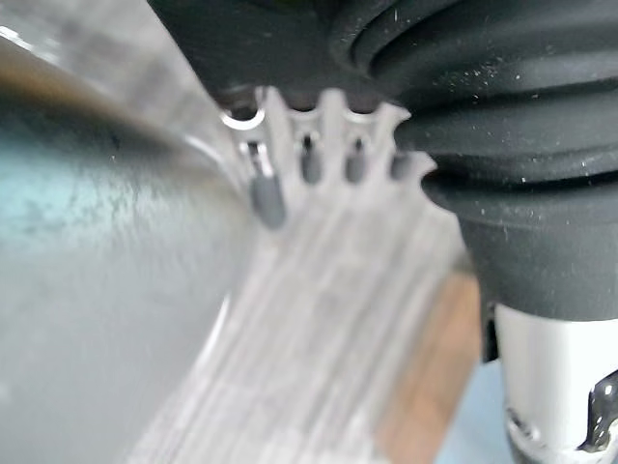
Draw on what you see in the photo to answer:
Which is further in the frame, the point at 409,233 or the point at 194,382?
the point at 409,233

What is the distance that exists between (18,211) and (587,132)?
0.160 metres

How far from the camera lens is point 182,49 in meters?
0.082

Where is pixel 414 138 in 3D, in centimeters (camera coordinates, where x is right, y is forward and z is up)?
(2.3, 7.0, 2.4)

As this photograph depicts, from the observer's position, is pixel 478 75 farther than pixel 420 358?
No

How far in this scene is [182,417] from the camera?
1.948 feet

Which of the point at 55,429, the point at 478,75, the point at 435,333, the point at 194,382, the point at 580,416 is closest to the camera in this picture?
the point at 478,75

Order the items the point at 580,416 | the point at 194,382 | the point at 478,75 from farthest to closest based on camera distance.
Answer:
the point at 194,382 > the point at 580,416 > the point at 478,75

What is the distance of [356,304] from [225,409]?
1.236ft

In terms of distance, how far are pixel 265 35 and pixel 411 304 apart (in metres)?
0.836

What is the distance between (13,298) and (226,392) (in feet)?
1.997

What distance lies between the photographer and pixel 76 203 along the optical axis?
0.116m

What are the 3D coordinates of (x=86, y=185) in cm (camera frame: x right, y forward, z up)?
(-9.4, 11.8, 2.2)

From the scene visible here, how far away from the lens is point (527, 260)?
67 millimetres

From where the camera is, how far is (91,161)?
0.120 metres

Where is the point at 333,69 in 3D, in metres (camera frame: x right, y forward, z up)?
(0.004, 0.085, 0.050)

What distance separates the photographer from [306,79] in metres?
0.093

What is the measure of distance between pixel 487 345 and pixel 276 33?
5.38 inches

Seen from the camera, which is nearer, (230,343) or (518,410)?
(518,410)

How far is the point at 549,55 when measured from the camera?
0.045m

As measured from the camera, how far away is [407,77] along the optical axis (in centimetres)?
6.4

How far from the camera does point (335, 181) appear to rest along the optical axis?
661 millimetres

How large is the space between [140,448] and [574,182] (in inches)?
30.32
